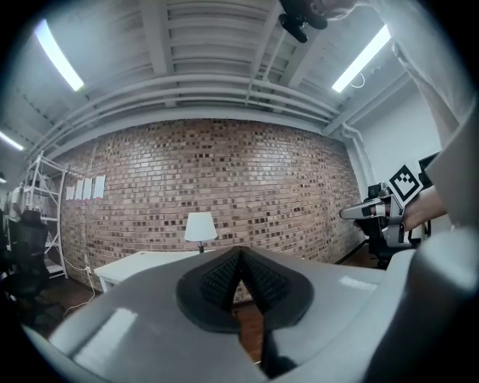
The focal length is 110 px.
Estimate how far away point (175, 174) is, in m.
1.134
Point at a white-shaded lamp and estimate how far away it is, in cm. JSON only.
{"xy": [200, 227], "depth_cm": 64.7}
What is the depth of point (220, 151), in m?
1.305
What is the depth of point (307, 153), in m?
1.621
